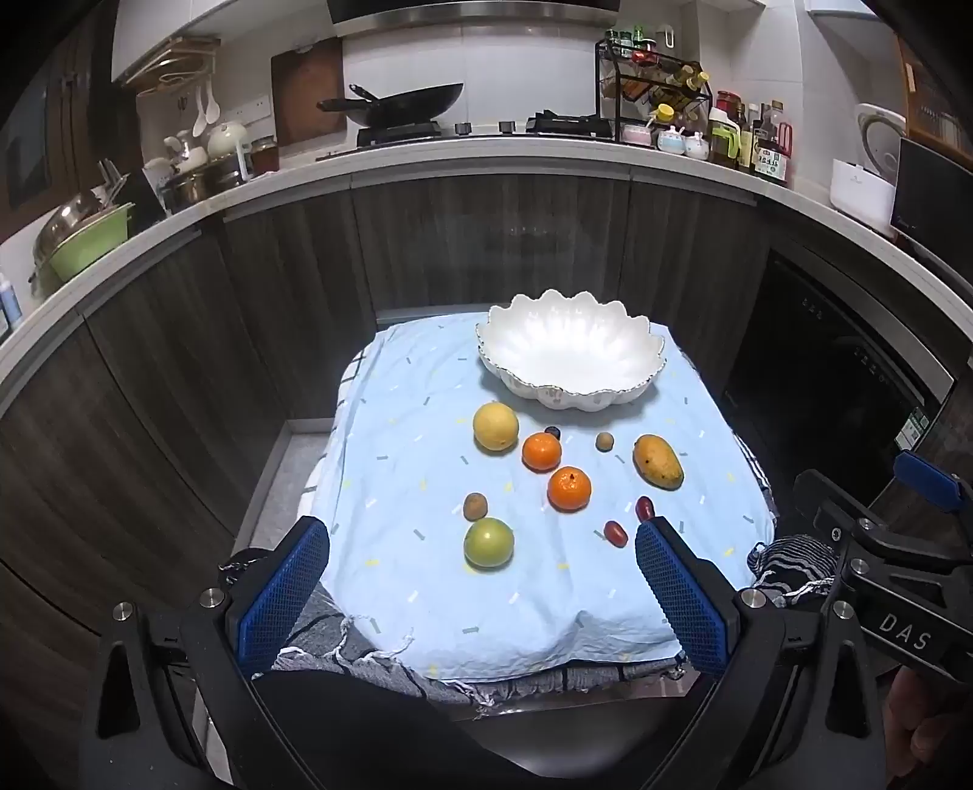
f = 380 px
- In a mirror-image copy of the picture, is the small brown fruit at column 475, row 506 farther right than the mango?
- yes
- If a laser pointer's dot moved from the small brown fruit at column 475, row 506 to the mango on a screen displaying this picture, would it travel left or right?
- right
- Sweeping sideways from the photo's centre, which direction gets you to the edge without ever passing the empty white scalloped bowl at column 645, row 341, right or left?
- left
